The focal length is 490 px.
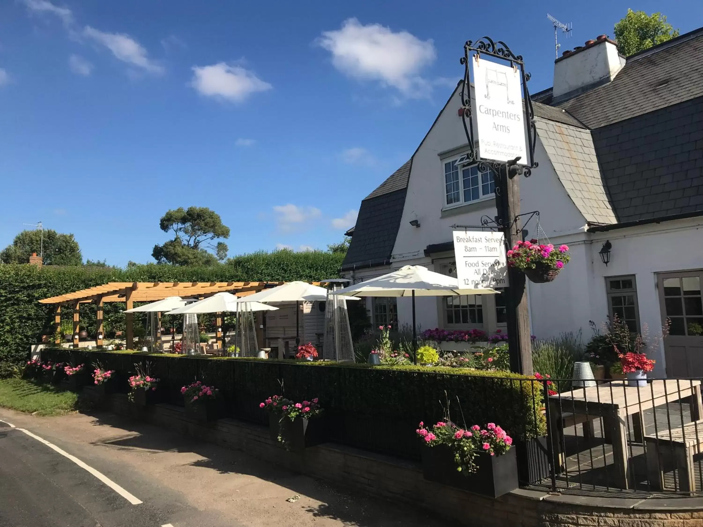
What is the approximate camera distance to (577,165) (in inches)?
415

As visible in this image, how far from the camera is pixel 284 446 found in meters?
7.30

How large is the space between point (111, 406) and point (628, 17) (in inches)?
1137

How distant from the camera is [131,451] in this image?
8.77 metres

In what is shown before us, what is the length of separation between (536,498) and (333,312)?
5.95 m

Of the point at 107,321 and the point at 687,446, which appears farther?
the point at 107,321

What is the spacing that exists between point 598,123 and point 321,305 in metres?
10.3

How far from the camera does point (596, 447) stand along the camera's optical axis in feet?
20.4

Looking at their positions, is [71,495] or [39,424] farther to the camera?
[39,424]

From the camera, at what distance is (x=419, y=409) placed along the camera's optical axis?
5.73 metres

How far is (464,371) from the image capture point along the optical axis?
550 cm

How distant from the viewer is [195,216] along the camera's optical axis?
56.2 m

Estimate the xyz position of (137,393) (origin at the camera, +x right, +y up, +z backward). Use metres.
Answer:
(-4.80, -2.92, -11.01)

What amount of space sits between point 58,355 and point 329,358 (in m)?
11.0

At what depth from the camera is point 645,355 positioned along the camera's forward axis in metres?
8.89

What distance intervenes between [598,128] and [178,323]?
58.2ft

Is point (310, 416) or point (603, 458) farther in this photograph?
point (310, 416)

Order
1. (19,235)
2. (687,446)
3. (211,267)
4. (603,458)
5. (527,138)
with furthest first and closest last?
(19,235), (211,267), (527,138), (603,458), (687,446)

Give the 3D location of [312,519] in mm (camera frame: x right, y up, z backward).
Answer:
(-437, -2868, -5500)

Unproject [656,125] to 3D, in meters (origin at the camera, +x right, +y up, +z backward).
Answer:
(6.15, 2.77, -9.89)

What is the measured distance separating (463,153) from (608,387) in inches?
286

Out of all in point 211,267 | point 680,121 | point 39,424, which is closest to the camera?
point 680,121

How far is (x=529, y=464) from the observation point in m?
4.82
